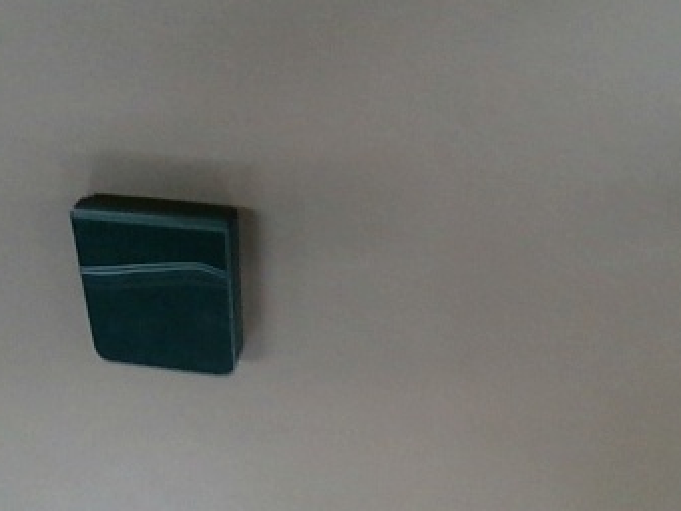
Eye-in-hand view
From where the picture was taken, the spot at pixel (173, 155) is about 323 mm away.
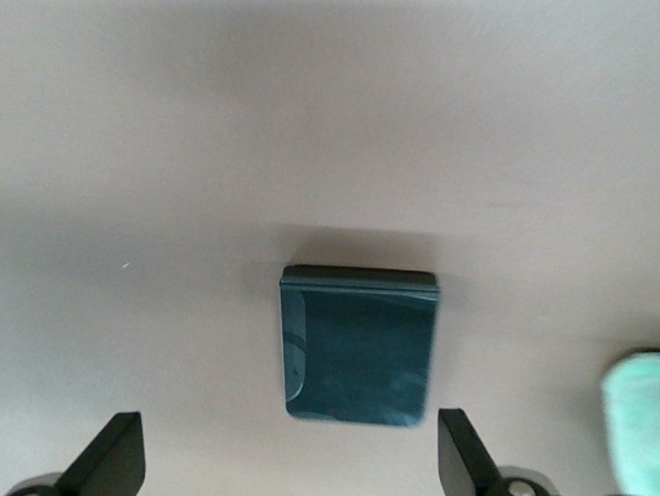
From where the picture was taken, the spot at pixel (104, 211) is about 229 mm away.
